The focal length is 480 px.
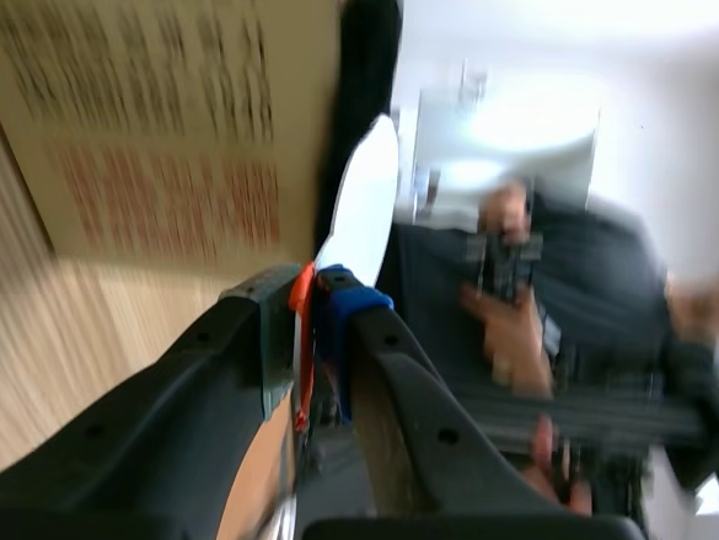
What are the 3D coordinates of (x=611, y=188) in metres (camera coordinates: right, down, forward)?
(1.285, -0.414, 2.446)

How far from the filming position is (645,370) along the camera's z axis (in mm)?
878

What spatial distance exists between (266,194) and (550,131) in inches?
108.95

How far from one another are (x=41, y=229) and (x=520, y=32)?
2492mm

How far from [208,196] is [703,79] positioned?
2.97 m

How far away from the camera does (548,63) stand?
2445 millimetres

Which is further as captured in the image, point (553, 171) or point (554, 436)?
point (553, 171)

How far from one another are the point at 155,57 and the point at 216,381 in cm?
8.9

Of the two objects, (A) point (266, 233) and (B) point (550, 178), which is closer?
(A) point (266, 233)

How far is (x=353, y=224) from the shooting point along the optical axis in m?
0.15

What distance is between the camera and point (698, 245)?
7.885 ft

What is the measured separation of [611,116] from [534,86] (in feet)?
1.36

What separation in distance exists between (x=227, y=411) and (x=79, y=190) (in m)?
0.11

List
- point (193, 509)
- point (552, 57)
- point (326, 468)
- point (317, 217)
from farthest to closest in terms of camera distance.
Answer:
point (552, 57) → point (326, 468) → point (317, 217) → point (193, 509)

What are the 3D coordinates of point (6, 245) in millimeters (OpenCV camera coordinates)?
(-112, -8, 150)

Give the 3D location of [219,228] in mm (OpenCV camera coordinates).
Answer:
(-44, -13, 152)

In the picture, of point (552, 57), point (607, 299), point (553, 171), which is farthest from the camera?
point (553, 171)

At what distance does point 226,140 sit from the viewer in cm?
13.2

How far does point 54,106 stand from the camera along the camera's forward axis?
0.13 m

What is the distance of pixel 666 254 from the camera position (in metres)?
2.42

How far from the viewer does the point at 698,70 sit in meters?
2.36

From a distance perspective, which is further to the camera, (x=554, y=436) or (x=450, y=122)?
(x=450, y=122)

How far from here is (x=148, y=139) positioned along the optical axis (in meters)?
0.14
